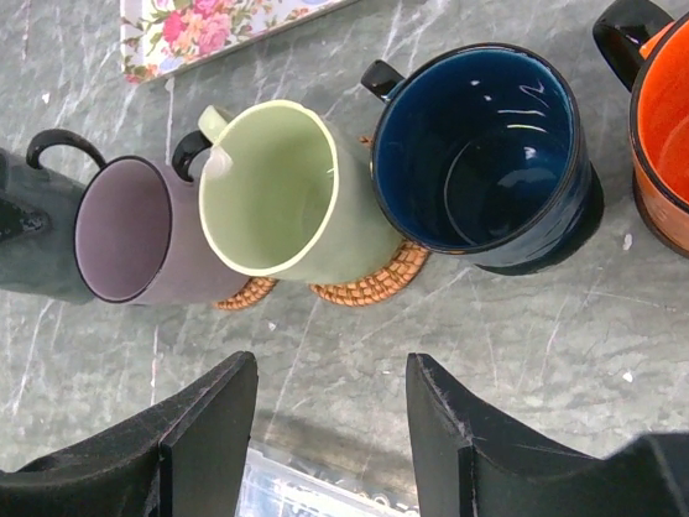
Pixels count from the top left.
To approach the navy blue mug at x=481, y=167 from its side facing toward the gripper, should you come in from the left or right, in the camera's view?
left
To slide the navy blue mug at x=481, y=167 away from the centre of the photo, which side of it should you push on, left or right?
left
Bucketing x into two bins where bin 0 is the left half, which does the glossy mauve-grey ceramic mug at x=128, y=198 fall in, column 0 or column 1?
column 0
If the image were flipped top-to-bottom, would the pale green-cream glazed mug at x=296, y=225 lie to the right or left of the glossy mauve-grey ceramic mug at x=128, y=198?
right
